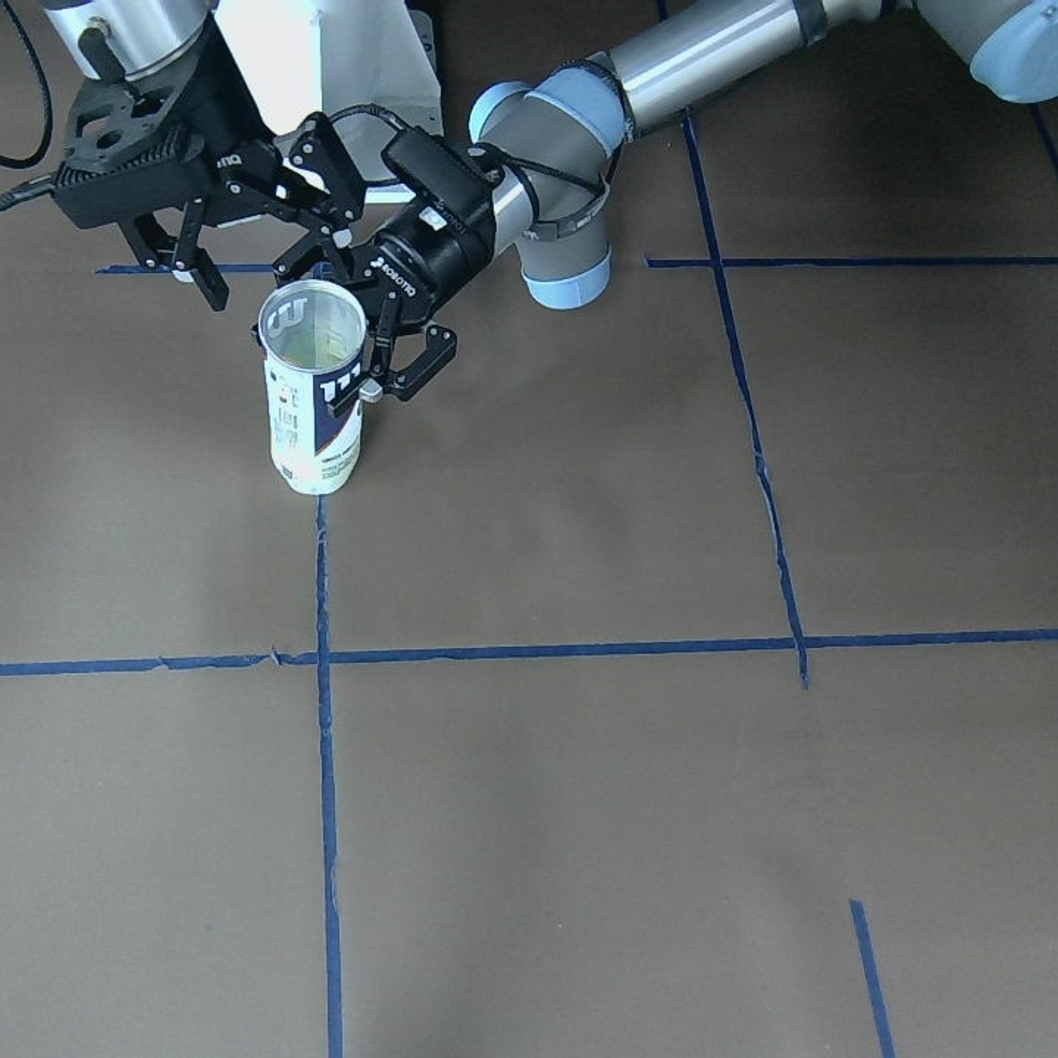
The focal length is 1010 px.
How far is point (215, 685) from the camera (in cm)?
81.9
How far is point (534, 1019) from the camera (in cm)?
72.9
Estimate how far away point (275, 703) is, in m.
0.815
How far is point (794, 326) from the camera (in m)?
0.993
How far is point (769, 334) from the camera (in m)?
0.987
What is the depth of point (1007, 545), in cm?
90.3
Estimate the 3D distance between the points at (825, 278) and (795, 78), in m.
0.276
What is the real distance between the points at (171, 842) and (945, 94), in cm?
113.0
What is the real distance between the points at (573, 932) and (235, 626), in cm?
35.4
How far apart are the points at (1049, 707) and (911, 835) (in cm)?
17.8
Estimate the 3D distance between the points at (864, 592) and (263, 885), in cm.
56.2
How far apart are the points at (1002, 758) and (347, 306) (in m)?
0.636
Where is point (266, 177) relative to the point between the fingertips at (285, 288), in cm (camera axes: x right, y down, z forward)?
-0.2, -4.5, -8.1
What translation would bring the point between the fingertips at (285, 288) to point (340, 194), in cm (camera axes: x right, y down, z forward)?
4.0, -3.6, -7.7
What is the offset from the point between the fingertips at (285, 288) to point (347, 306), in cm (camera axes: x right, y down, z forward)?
3.6, -0.9, 9.1
